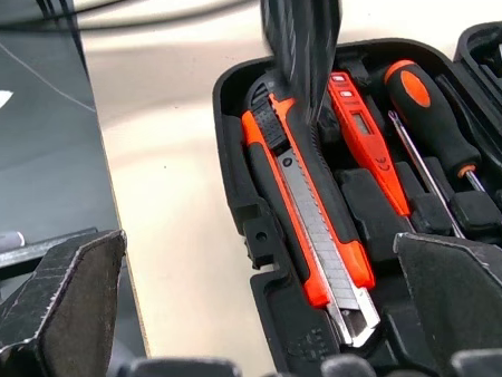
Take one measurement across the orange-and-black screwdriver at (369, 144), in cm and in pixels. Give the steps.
Actual span ≈ 1.8 cm
Edges: (352, 153), (383, 138)
Span in the image = √((383 - 352)² + (153 - 138)²) = 34 px
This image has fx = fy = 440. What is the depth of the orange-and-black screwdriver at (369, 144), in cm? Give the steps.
Distance = focal length · actual span / span in the image = 440 · 1.8 / 34 = 23.3 cm
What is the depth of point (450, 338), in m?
0.081
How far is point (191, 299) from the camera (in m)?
0.203
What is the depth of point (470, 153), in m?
0.216
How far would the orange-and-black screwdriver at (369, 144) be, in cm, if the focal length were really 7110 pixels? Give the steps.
Distance = focal length · actual span / span in the image = 7110 · 1.8 / 34 = 376.4 cm
